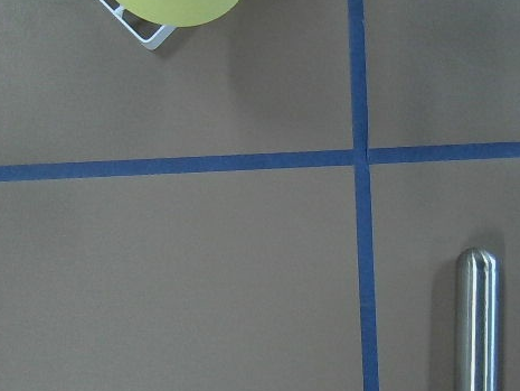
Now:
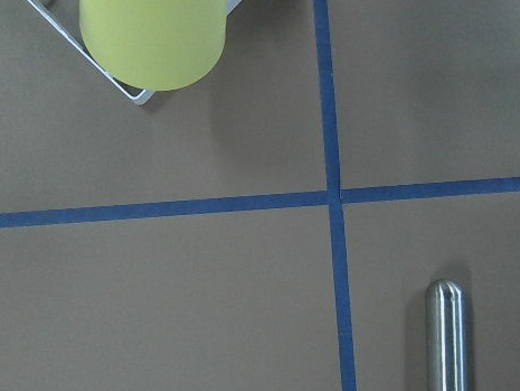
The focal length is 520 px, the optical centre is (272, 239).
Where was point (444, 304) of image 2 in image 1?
[477, 274]
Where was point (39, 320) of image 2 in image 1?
[40, 282]
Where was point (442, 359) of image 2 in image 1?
[472, 333]
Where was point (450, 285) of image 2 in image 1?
[483, 253]
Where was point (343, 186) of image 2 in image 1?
[371, 145]
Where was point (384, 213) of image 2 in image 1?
[414, 175]
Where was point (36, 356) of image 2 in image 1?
[36, 320]
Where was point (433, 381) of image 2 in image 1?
[461, 357]
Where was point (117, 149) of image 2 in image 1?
[126, 98]
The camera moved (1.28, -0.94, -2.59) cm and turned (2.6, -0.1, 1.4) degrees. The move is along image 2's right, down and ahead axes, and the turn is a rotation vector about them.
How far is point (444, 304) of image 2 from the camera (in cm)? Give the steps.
In image 1: (477, 274)
Lens distortion: small
Without the rotation = (477, 274) rotated by (-2.6, 0.1, -1.4) degrees = (480, 293)
Parallax in x = 480 − 444 = 36 px
Pixels from centre = 480 − 272 = 208 px
Depth = (focal length × move right − pixels from centre × move ahead) / parallax = (520 × 1.28 − 208 × (-2.59)) / 36 = (665.6 − (-538.72)) / 36 = 1204.32 / 36 = 33.5 cm
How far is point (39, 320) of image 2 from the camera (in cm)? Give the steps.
In image 1: (40, 282)
Lens distortion: small
Without the rotation = (40, 282) rotated by (-2.6, 0.1, -1.4) degrees = (41, 312)
Parallax in y = 312 − 320 = -8 px, too small to triangulate
Depth by eye ≈ 35.2 cm
